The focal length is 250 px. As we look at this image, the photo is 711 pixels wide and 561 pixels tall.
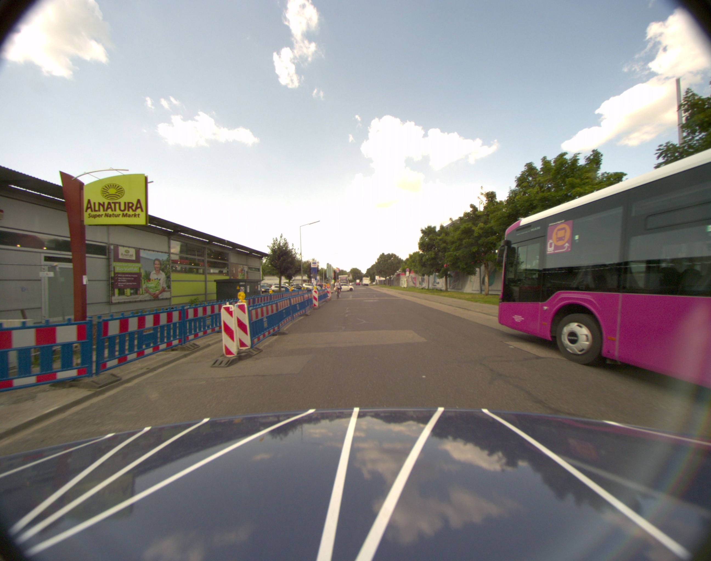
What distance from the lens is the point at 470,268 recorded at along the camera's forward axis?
23.6m

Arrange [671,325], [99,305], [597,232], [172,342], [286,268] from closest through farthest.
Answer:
[671,325] → [597,232] → [172,342] → [99,305] → [286,268]

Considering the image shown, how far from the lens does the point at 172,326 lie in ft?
19.5

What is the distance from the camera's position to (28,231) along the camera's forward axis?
343 inches

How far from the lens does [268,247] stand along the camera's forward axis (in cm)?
2715

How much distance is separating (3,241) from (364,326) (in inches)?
496

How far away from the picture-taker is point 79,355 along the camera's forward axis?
236 inches

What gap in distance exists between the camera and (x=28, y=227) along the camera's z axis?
28.4 ft

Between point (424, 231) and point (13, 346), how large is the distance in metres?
33.1

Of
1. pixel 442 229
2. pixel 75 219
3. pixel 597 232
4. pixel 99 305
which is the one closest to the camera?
pixel 597 232

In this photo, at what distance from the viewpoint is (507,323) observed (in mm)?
6798

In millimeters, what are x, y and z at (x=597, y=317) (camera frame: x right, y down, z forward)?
(4138, 584, 4286)

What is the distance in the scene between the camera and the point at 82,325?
328 inches

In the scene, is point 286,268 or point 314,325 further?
point 286,268

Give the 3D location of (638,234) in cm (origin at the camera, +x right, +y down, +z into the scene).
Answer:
(420, -73, 372)

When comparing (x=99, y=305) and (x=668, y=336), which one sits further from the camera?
(x=99, y=305)

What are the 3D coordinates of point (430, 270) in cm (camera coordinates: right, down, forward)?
(935, -161, 3186)

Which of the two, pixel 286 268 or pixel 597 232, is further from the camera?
pixel 286 268

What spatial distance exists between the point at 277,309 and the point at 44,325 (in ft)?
28.9

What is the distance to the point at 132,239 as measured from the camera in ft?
41.8

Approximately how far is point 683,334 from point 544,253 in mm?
2786

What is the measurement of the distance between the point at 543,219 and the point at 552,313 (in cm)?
213

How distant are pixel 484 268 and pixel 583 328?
2406 centimetres
